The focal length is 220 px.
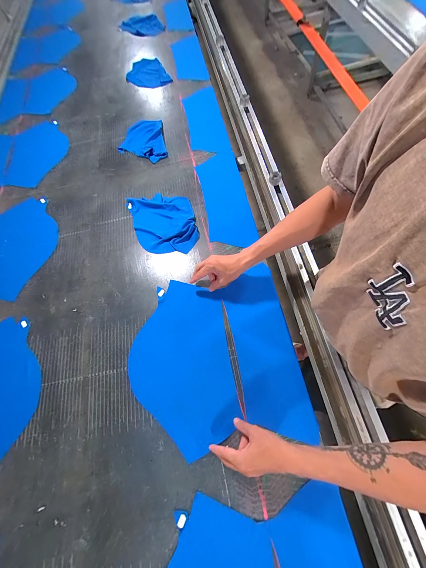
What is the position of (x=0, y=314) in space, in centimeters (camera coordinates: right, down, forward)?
(-62.2, 8.8, 63.6)

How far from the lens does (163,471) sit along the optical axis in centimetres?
47.7

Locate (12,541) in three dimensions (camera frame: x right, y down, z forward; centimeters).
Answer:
(-41.1, 52.7, 44.5)

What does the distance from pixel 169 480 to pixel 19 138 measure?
4.487ft

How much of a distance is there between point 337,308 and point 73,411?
641mm

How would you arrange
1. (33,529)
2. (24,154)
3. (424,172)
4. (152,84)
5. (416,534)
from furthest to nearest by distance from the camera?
(152,84), (24,154), (33,529), (416,534), (424,172)

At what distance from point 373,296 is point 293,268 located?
0.352 m

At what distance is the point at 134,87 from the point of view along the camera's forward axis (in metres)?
1.048

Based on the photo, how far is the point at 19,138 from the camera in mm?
937

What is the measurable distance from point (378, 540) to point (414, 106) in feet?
2.268

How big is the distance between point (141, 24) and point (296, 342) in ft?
6.763

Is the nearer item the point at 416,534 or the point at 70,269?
the point at 416,534

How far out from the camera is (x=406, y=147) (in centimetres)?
21.8

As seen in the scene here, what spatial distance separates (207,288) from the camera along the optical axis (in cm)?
63.3

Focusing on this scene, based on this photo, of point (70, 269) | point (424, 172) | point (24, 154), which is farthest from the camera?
point (24, 154)

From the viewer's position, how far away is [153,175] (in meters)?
0.814

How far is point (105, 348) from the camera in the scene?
0.592 metres

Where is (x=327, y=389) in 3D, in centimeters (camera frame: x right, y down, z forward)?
(26.5, 24.5, 50.5)

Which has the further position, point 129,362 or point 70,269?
point 70,269

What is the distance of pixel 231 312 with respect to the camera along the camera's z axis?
0.599 meters

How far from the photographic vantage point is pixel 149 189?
0.807 meters

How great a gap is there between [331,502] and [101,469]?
484 mm
